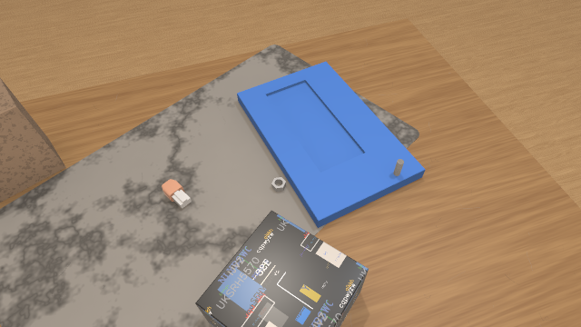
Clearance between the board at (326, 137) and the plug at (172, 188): 10 centimetres
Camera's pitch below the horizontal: 53 degrees
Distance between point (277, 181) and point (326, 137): 7 centimetres
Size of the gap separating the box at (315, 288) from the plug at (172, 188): 9 centimetres
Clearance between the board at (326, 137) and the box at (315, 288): 3 centimetres
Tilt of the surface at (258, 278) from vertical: 90 degrees
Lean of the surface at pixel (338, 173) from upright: 90 degrees
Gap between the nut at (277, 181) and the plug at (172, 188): 8 centimetres
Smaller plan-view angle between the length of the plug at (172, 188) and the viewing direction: 44 degrees
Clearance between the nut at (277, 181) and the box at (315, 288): 5 centimetres
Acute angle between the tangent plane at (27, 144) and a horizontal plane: 90 degrees
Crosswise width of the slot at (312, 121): 5 centimetres
